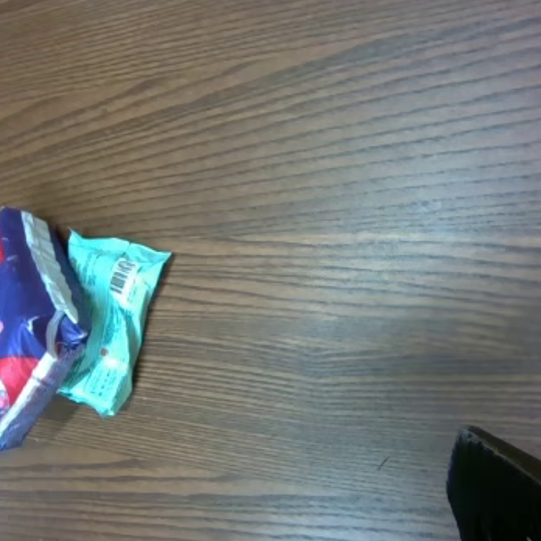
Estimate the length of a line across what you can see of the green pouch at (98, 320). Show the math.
Actual span ≈ 12.1 cm
Edges: (75, 399), (122, 240)
Span in the image = √((122 - 75)² + (399 - 240)²) = 166 px
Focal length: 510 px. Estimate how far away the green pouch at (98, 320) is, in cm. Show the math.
Distance = focal length · actual span / span in the image = 510 · 12.1 / 166 = 37.2 cm
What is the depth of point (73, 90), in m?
0.404
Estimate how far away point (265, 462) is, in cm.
33.7
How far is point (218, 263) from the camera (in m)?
0.352
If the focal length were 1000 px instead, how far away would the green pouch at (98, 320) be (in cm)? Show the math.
Distance = focal length · actual span / span in the image = 1000 · 12.1 / 166 = 72.9 cm
